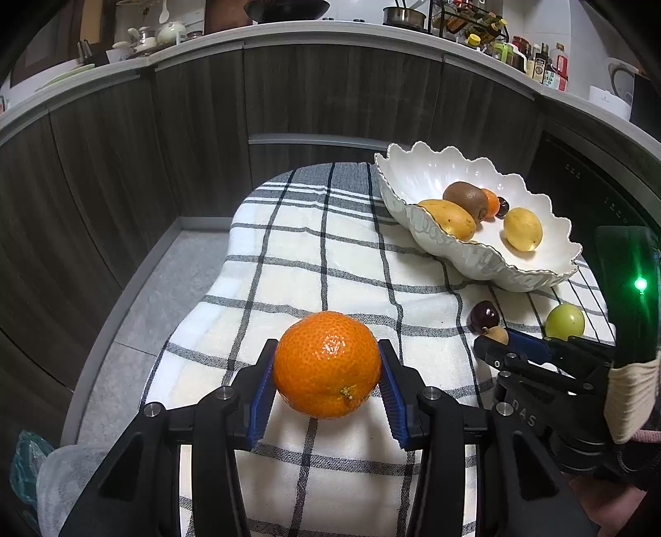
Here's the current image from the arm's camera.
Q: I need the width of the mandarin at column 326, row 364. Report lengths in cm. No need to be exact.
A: 4 cm
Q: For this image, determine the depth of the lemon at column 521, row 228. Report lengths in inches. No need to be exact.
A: 9 in
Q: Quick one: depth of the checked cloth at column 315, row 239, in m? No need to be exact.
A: 0.26 m
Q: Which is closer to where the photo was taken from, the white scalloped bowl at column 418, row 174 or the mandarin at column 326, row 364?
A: The mandarin
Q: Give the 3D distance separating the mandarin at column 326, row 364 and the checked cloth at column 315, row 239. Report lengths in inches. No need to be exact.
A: 8 in
